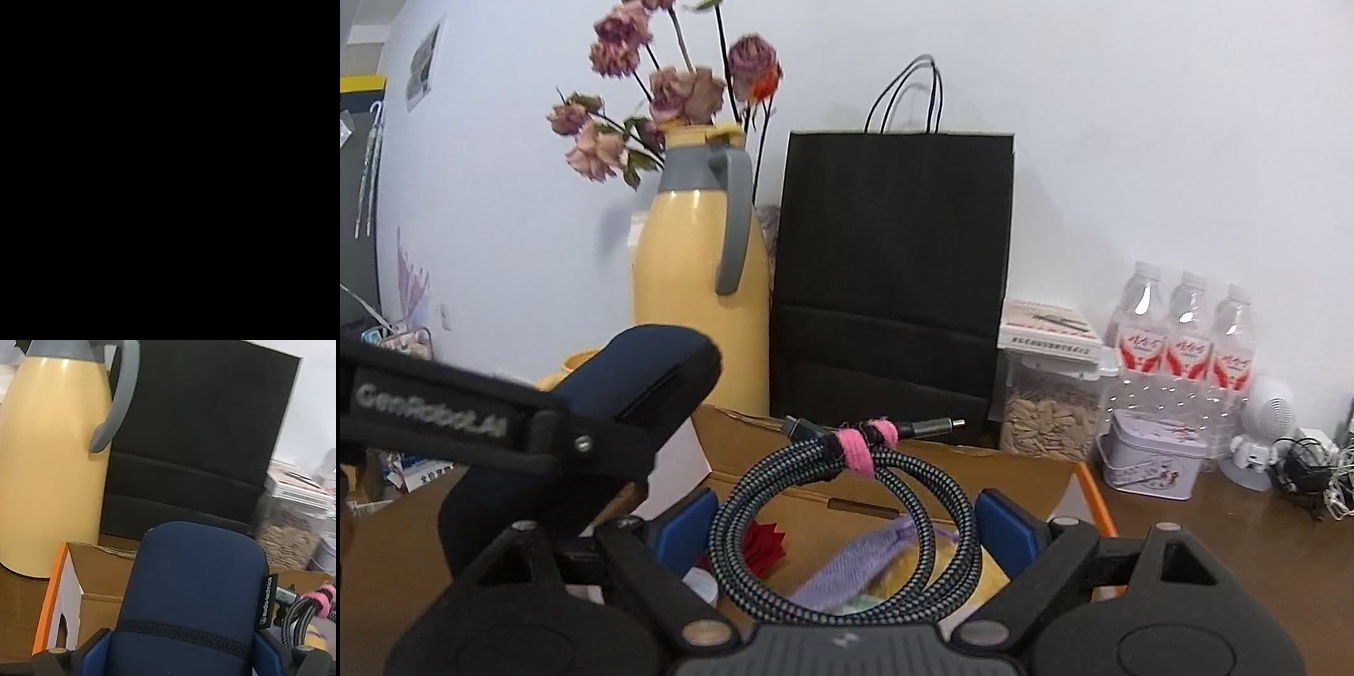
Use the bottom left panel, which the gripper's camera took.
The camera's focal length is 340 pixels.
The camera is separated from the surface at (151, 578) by 14.8 cm.
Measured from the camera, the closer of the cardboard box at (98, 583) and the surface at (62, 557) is the surface at (62, 557).
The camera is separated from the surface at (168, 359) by 44.2 cm.
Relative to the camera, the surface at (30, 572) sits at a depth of 37.7 cm.
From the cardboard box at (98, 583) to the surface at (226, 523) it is 23.3 cm.
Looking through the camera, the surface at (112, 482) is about 49.8 cm away.
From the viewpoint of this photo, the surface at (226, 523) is 51.3 cm away.
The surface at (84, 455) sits 34.9 cm from the camera.
